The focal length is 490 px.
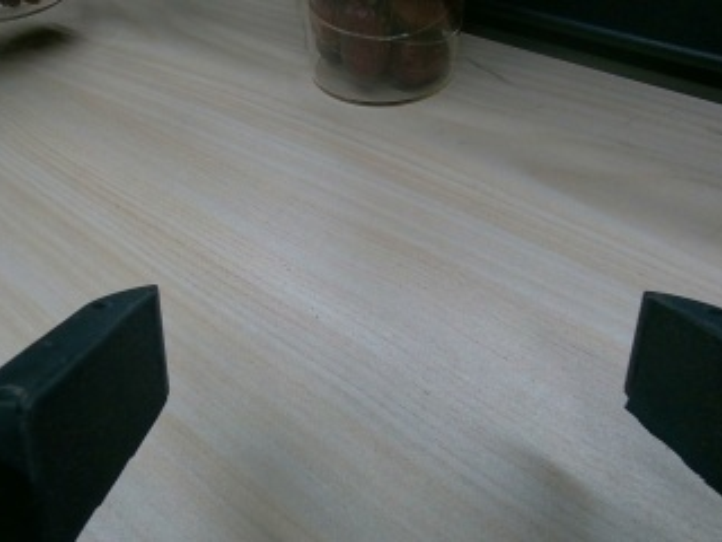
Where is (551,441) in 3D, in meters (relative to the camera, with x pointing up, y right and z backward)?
(-0.039, 0.044, -0.114)

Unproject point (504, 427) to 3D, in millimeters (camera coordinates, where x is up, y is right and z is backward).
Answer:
(-37, 34, -116)

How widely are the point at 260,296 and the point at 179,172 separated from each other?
2.73 inches

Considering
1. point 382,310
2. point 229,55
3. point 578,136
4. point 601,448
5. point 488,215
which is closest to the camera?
point 601,448

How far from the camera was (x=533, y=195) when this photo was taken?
166 mm

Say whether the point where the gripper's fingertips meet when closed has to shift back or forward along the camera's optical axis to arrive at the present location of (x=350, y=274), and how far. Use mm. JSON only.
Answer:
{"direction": "forward", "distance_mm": 35}

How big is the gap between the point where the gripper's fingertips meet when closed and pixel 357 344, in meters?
0.024

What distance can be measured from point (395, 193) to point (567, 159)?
0.064 meters

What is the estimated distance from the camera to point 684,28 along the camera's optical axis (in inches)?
8.21

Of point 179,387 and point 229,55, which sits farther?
point 229,55

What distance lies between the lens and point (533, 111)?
19.7 cm

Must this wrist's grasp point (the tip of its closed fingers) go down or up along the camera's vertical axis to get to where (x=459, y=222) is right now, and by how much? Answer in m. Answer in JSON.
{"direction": "up", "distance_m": 0.022}

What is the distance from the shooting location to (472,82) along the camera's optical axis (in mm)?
212

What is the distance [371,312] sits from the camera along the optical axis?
0.138 meters

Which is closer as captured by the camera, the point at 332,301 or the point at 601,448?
the point at 601,448

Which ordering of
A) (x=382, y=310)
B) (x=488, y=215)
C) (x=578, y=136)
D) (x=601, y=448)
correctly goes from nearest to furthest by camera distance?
1. (x=601, y=448)
2. (x=382, y=310)
3. (x=488, y=215)
4. (x=578, y=136)

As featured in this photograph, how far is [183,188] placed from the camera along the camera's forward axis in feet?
0.573

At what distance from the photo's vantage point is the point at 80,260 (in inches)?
6.06

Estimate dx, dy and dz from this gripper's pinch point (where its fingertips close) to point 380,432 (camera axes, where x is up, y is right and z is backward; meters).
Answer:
(-0.032, -0.002, -0.004)

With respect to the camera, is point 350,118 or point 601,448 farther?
point 350,118

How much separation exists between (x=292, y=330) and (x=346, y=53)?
0.388 feet

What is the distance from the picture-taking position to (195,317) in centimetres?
13.9

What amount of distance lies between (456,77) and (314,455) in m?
0.171

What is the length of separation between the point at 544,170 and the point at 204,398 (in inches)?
5.31

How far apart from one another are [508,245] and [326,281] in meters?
0.057

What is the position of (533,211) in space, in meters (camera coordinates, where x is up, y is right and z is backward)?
(0.020, 0.056, -0.162)

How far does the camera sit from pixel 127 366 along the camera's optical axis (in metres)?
0.071
